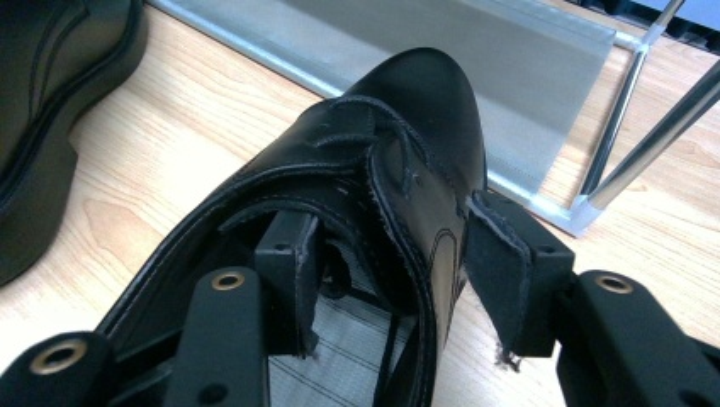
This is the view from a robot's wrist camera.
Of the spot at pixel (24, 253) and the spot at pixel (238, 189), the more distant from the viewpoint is the spot at pixel (24, 253).
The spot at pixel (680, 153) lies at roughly 27.6 cm from the camera.
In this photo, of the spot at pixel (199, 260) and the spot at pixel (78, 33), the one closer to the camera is the spot at pixel (199, 260).
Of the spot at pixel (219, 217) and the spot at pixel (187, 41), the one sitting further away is the spot at pixel (187, 41).
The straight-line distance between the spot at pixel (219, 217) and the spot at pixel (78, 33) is 21.2 cm.
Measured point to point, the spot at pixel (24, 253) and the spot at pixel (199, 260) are 14.4 cm apart.
